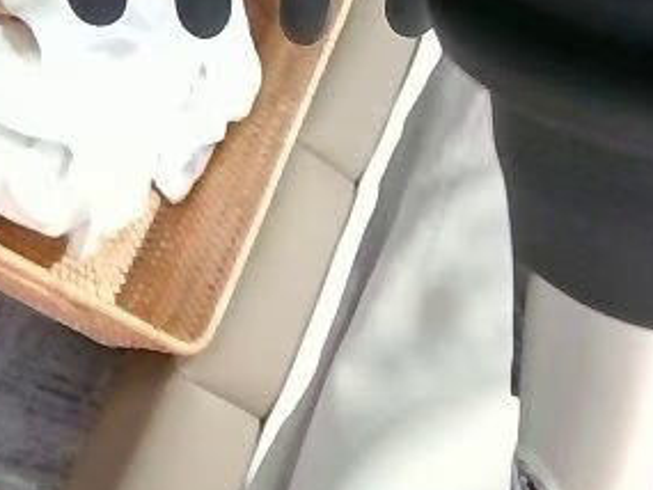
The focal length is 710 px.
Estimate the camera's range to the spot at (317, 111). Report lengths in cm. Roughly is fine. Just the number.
62
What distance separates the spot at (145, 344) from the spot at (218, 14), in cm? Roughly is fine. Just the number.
35
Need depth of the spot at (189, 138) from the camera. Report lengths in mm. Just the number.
538
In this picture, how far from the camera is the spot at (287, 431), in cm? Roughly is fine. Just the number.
55
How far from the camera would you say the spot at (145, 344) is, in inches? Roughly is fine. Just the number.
19
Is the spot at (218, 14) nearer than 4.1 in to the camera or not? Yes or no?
No.
